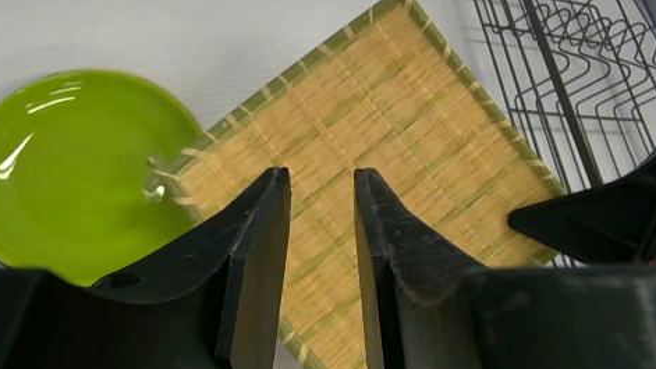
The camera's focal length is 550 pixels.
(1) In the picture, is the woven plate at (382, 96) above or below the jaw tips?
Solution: Above.
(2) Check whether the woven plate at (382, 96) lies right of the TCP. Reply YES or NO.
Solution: YES.
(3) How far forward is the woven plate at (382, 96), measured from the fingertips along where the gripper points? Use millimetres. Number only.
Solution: 158
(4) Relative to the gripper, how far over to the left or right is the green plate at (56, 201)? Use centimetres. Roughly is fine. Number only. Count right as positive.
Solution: -18
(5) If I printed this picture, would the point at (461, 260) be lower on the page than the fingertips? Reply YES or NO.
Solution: YES.
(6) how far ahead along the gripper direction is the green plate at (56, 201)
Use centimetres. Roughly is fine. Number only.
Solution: 10
